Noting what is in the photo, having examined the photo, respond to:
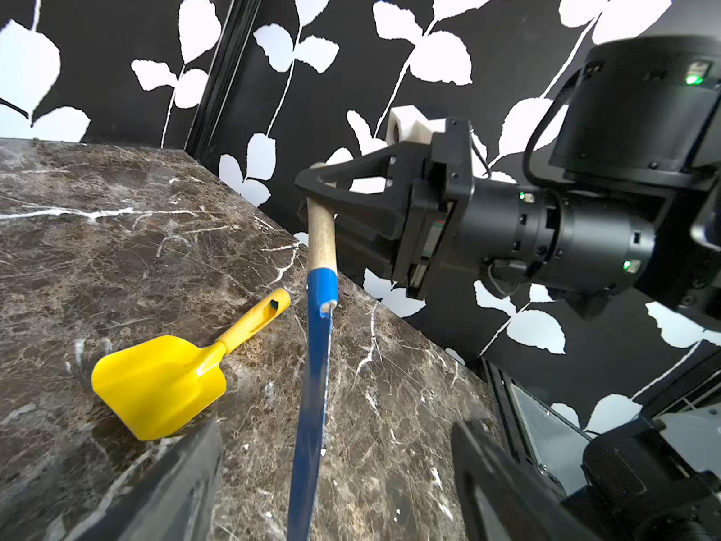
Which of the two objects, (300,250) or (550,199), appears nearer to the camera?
(550,199)

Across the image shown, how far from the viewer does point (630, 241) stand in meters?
0.179

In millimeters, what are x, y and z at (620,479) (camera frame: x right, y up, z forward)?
(223, -168, 288)

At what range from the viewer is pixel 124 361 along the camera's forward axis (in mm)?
197

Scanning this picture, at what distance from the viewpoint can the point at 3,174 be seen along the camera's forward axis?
0.274 meters

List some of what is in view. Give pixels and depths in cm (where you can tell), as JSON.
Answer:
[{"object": "blue trowel", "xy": [315, 375]}, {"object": "yellow scoop", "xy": [157, 383], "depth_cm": 20.8}]

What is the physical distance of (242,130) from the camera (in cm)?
62.2

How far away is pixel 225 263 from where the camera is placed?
385 mm

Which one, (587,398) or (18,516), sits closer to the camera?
(18,516)

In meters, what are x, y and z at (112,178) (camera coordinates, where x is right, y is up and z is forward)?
(-0.333, 0.116, 0.374)

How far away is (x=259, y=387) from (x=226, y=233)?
9.74 inches

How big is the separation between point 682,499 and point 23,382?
1.535ft

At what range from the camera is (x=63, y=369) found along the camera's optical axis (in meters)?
0.192

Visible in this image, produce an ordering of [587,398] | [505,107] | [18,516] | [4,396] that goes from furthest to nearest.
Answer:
[587,398], [505,107], [4,396], [18,516]

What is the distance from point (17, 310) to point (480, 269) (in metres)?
0.324

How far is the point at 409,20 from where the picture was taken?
1.661ft

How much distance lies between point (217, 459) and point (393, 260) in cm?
13.9

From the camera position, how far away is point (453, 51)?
50.7 cm
